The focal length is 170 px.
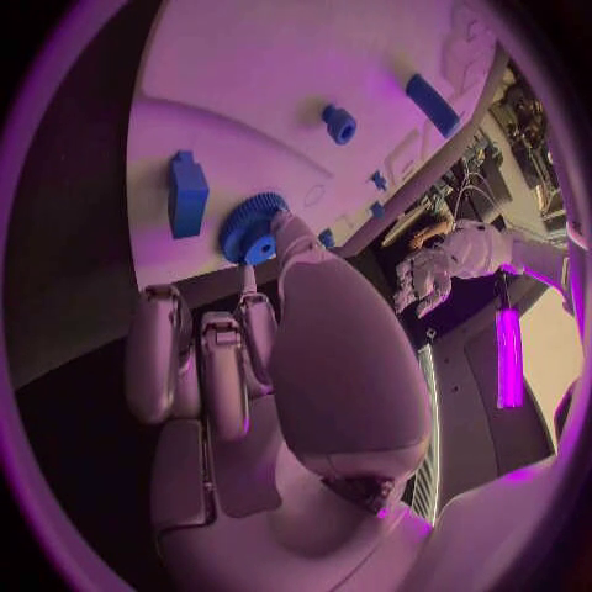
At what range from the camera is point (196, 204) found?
52 mm

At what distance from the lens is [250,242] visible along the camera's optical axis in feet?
0.356

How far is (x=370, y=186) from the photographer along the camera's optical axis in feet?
0.649

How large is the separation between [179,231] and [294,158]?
79 mm

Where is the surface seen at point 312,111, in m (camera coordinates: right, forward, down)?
(0.011, 0.064, -0.075)

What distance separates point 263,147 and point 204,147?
0.032 metres

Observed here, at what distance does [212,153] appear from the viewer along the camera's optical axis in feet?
0.206

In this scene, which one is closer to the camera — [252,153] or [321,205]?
[252,153]

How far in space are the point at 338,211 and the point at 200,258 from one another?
0.585 ft

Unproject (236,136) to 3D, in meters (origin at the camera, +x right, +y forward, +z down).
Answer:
(-0.026, 0.062, -0.060)

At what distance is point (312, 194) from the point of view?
0.476 feet

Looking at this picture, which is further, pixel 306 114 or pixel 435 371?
pixel 435 371

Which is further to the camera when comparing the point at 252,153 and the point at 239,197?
the point at 239,197

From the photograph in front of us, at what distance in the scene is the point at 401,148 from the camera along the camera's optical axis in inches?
5.48

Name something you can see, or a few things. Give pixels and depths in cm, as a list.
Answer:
- toothed gear (252, 227): 10.8 cm

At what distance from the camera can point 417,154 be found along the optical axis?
0.167m

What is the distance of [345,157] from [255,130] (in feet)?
0.291

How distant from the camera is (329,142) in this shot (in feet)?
0.297
